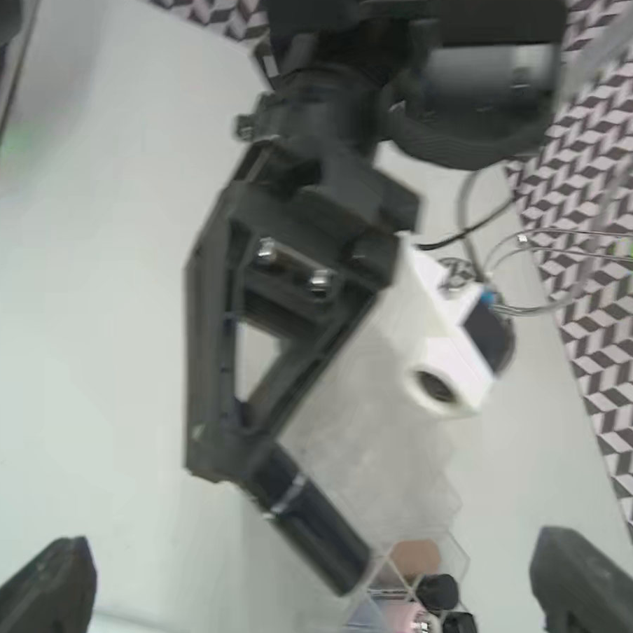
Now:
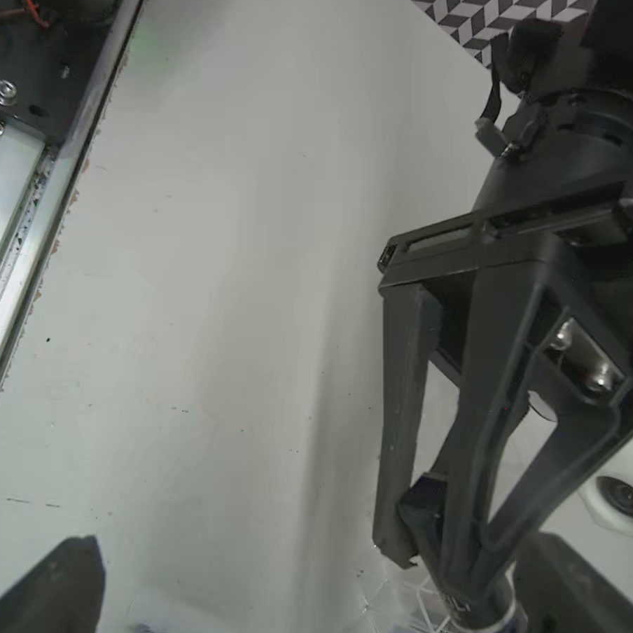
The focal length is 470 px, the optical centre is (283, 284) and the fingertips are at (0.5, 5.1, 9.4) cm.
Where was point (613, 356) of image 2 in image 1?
[320, 258]
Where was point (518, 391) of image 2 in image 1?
[233, 303]
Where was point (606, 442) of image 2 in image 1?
[340, 328]
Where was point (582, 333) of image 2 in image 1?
[283, 247]
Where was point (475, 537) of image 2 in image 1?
[225, 427]
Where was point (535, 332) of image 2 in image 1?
[235, 255]
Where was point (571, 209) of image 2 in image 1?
[255, 159]
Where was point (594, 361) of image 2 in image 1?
[310, 268]
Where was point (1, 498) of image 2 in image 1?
out of view
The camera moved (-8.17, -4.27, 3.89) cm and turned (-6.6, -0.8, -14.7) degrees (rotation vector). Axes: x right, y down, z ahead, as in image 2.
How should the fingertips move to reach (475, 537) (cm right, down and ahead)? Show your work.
Same point in image 1: (225, 427)
Lens distortion: small
With the camera's turn undone = (225, 427) rotated by (6.6, 0.8, 14.7) degrees = (206, 352)
Parallax in x = 206 − 475 = -269 px
Pixels from centre = 206 − 283 = -77 px
Depth = (focal length × move right − pixels from centre × move ahead) / parallax = (470 × (-8.17) − (-77) × 3.89) / (-269) = (-3839.9 − (-299.53)) / (-269) = -3540.37 / (-269) = 13.2 cm
Right of the camera ≈ 5.3 cm
Down from the camera ≈ 6.6 cm
Offset = (right, down, depth) − fingertips = (5.3, 6.6, 13.2) − (0.5, 5.1, 9.4) = (4.8, 1.5, 3.8) cm
Would the fingertips close on that exact spot? no
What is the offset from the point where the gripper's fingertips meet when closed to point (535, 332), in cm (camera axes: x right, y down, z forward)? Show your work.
Same point in image 1: (235, 255)
Lens distortion: small
With the camera's turn undone = (235, 255) rotated by (6.6, 0.8, 14.7) degrees = (257, 190)
Parallax in x = 257 − 535 = -278 px
Pixels from centre = 257 − 283 = -26 px
Depth = (focal length × move right − pixels from centre × move ahead) / parallax = (470 × (-8.17) − (-26) × 3.89) / (-278) = (-3839.9 − (-101.14)) / (-278) = -3738.76 / (-278) = 13.4 cm
Right of the camera = (x − centre x) × depth / focal length = (535 − 283) × 13.4 / 470 = 7.2 cm
Down from the camera = (y − centre y) × depth / focal length = (332 − 284) × 13.4 / 470 = 1.4 cm
Offset = (right, down, depth) − fingertips = (7.2, 1.4, 13.4) − (0.5, 5.1, 9.4) = (6.7, -3.7, 4.0) cm
Would the fingertips close on that exact spot? no
